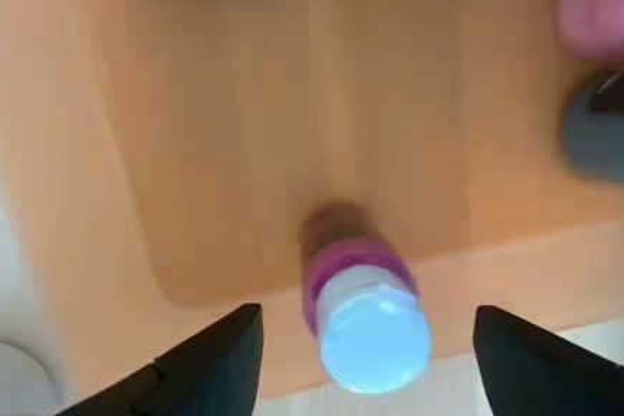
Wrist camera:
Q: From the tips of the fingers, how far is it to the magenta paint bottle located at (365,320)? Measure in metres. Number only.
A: 0.003
